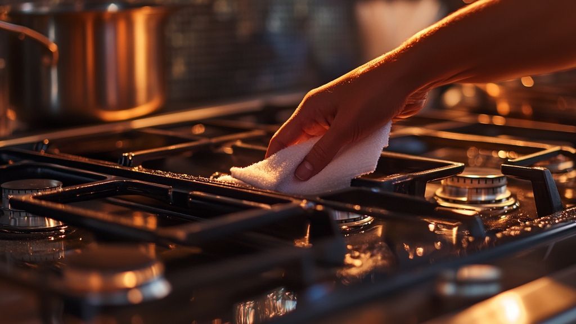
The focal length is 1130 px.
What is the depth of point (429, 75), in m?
1.038
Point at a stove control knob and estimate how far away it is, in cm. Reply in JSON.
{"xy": [468, 284], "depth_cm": 82.5}
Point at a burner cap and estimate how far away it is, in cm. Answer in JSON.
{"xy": [115, 275], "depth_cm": 74.0}
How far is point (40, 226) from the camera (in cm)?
98.2
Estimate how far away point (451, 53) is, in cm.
102.6
